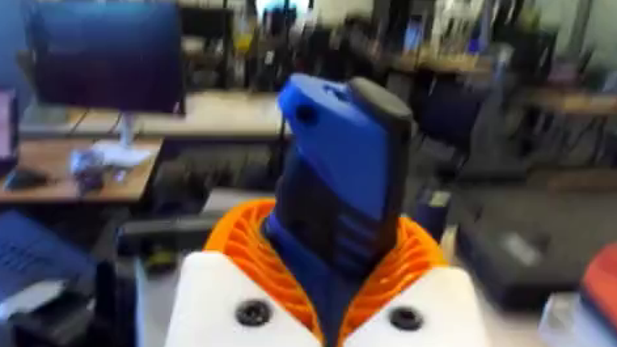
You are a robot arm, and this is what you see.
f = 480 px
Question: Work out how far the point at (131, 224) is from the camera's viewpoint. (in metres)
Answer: 0.30 m

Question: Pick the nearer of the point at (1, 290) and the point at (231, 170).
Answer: the point at (1, 290)

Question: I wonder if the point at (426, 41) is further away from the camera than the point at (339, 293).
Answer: yes

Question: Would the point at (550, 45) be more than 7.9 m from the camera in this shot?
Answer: no

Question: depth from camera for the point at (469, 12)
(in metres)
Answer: 5.14 m

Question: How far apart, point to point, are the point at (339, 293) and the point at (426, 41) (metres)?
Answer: 5.47 m

